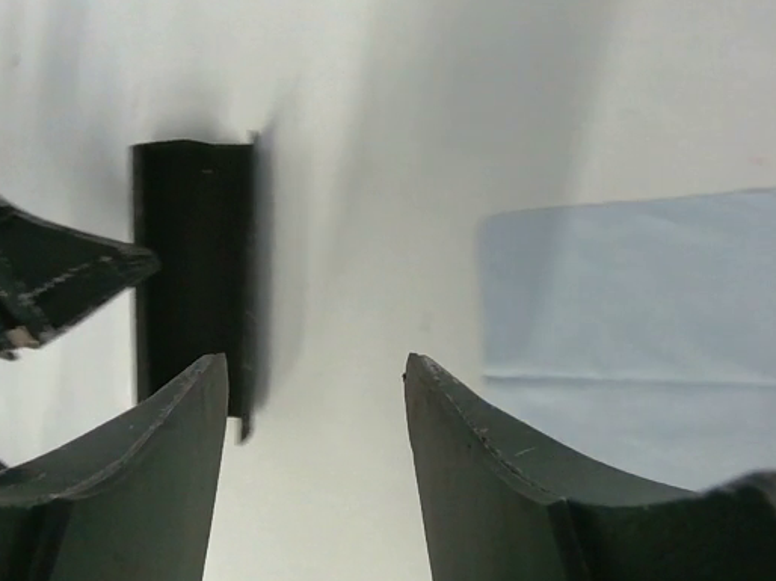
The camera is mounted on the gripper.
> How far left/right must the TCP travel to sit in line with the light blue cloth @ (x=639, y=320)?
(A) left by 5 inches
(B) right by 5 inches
(B)
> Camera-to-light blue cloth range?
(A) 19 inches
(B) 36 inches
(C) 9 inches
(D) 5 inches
(C)
